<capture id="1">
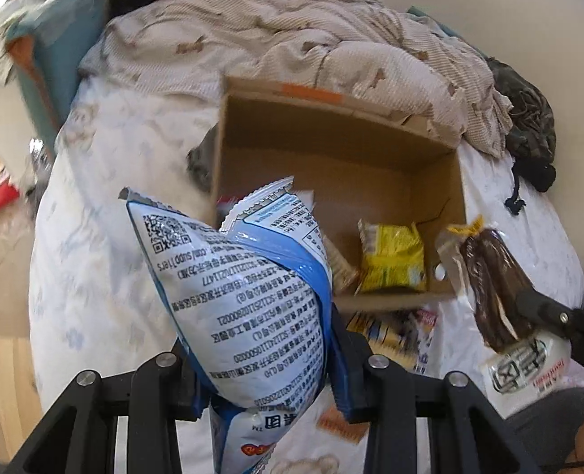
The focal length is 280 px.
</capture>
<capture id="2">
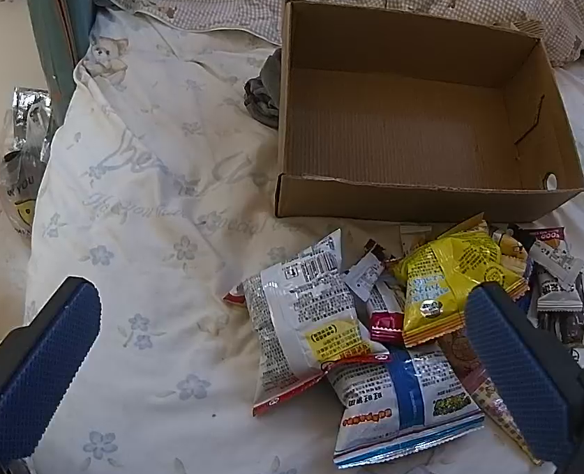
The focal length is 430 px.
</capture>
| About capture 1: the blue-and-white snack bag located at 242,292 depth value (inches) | 2.7 |
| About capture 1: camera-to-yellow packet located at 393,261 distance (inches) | 12.0 |
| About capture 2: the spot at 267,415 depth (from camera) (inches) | 10.8 |
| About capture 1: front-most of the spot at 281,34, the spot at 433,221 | spot at 433,221 |
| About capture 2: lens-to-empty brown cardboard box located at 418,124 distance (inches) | 17.3 |
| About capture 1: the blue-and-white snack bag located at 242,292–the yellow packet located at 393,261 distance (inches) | 10.6 |
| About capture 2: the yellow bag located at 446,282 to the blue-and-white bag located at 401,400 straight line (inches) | 3.2 |
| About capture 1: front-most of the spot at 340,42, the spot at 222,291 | spot at 222,291 |
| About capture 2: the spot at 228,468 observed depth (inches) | 9.7 |
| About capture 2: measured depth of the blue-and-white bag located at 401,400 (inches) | 9.7 |
